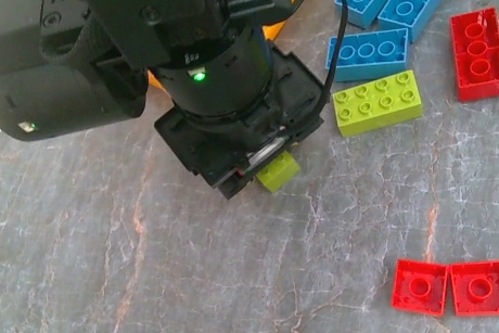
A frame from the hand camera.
1. In this image, is the small red lego located at (421, 281) narrower than 0.01 meters?
nope
2. Determine whether the green lego located at (378, 104) is narrower than 0.07 meters.
yep
3. How much distance lies between the green lego located at (378, 104) and the long red lego located at (476, 37), point to point? Reply in plain English.
Around 0.084 meters, point to point.
4. Whats the length of the green lego located at (378, 104)
Reply in plain English.
around 0.063 meters
